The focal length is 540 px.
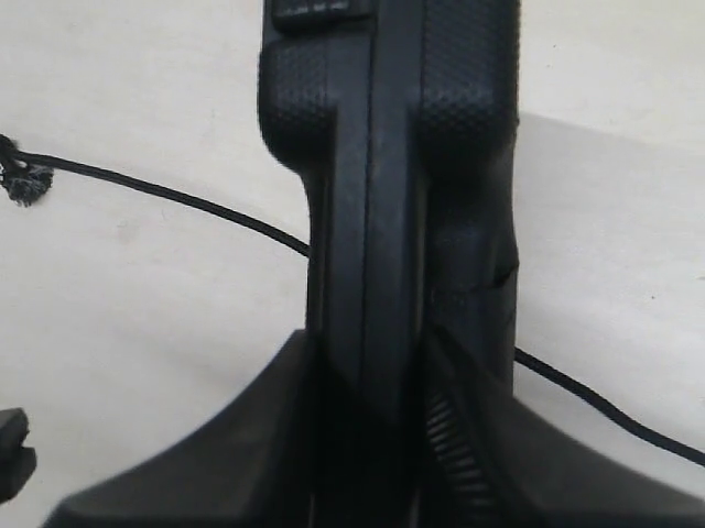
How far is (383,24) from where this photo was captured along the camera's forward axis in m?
0.102

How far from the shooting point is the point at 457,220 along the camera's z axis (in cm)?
12.7

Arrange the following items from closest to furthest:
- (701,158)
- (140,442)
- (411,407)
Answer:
(411,407)
(701,158)
(140,442)

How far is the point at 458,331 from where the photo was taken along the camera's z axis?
134 mm

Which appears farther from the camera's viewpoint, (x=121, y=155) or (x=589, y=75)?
(x=121, y=155)

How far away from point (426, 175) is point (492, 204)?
0.085 feet

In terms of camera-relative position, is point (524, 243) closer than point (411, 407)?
No

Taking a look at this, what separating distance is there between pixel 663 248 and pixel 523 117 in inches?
4.09

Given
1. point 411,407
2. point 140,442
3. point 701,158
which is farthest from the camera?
point 140,442

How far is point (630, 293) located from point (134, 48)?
0.366 meters

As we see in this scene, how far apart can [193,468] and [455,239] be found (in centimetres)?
8.2

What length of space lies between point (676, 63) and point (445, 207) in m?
0.248

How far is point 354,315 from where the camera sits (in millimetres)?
101

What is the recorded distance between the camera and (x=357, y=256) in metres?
0.102

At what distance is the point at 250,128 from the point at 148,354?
0.169 metres

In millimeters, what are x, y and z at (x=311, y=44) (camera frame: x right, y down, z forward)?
(-8, -39, 106)

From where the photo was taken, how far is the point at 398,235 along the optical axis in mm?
100

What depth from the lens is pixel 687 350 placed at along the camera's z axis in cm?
28.1

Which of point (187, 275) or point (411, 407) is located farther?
point (187, 275)

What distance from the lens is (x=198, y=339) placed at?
1.187ft

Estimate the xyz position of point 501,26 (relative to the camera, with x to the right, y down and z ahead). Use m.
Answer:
(0.027, -0.041, 0.100)

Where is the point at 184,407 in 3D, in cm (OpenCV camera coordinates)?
(-11.0, 10.5, 36.0)

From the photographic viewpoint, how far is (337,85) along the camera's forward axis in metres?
0.103
